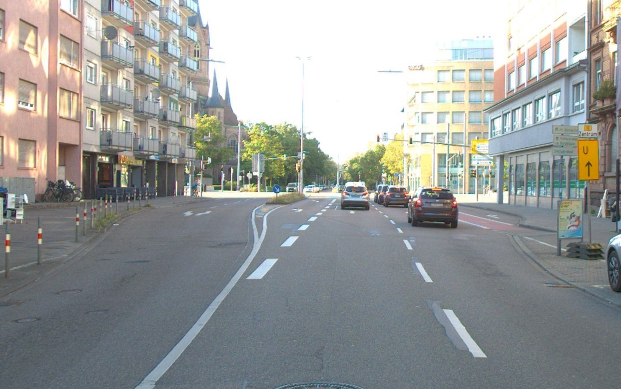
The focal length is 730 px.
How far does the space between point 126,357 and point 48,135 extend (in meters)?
36.8

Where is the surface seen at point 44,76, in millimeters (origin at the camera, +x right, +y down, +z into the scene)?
(-14423, -6100, 40521)

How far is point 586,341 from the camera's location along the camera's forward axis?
24.4 ft

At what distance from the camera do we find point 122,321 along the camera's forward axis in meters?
8.79

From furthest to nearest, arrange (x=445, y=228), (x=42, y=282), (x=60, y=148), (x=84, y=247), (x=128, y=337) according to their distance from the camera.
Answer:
1. (x=60, y=148)
2. (x=445, y=228)
3. (x=84, y=247)
4. (x=42, y=282)
5. (x=128, y=337)

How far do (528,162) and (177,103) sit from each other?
113ft

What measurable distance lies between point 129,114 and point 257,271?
44.8m

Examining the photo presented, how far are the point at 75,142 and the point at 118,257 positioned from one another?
97.3ft

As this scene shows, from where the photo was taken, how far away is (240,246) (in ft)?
59.1

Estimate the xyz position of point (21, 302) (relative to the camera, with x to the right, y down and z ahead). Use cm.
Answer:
(-407, 145, 1062)

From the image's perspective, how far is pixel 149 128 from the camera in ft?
201

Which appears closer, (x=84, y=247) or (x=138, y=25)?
(x=84, y=247)

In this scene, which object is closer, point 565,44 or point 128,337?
point 128,337

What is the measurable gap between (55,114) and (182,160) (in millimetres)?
30546

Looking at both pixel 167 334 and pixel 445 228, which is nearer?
pixel 167 334

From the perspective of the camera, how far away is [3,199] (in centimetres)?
2622

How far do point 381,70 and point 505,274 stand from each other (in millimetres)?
32587

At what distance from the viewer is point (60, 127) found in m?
41.9

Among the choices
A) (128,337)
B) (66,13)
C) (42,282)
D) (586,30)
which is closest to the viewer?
(128,337)

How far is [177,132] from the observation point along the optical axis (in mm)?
70985

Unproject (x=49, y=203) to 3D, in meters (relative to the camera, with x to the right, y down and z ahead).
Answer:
(-13.42, 0.43, 38.61)

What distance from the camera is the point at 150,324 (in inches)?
334

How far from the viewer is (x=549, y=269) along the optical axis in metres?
14.5
